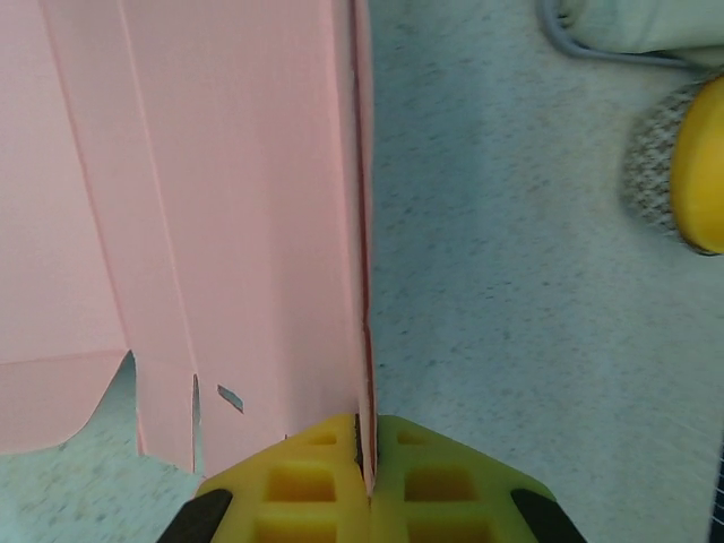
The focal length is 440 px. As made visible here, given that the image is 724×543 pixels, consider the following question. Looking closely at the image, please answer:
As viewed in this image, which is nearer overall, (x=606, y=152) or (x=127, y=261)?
(x=127, y=261)

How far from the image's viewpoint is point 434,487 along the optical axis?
0.231 feet

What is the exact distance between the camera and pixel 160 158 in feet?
0.50

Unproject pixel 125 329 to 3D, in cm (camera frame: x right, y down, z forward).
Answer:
(-10.7, 2.4, 19.7)

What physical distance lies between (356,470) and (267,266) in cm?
7.2

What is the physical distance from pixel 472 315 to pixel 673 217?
134 millimetres

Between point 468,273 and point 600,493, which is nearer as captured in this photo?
point 468,273

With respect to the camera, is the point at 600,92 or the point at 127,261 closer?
the point at 127,261

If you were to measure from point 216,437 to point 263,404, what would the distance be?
0.05 m

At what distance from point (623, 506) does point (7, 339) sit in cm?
49.3

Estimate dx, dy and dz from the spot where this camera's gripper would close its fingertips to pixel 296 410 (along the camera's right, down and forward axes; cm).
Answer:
(-2.1, 0.5, 3.8)

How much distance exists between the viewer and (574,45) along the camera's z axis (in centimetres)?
26.8

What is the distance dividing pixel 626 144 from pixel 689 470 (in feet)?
1.13

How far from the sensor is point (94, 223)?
0.19 m

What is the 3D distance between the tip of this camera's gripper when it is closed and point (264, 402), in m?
0.06

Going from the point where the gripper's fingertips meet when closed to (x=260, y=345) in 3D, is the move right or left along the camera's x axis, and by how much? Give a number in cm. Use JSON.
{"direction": "left", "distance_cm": 3.3}

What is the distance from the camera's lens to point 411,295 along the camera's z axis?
27.8 centimetres

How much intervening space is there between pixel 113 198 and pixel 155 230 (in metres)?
0.03

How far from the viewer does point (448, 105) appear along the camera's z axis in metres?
0.26

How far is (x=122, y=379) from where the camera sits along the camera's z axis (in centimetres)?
22.3

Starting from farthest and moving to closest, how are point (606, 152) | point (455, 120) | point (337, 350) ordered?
point (606, 152) → point (455, 120) → point (337, 350)

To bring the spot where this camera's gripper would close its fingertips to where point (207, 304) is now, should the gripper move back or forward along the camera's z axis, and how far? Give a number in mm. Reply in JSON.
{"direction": "forward", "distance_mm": 63}

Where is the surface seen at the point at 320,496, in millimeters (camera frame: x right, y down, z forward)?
(-7, 35, 69)

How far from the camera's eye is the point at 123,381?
0.734 ft

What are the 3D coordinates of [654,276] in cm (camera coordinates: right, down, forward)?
(23.9, 0.0, 36.1)

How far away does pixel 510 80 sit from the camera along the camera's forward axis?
10.76 inches

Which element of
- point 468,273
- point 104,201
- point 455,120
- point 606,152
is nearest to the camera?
point 104,201
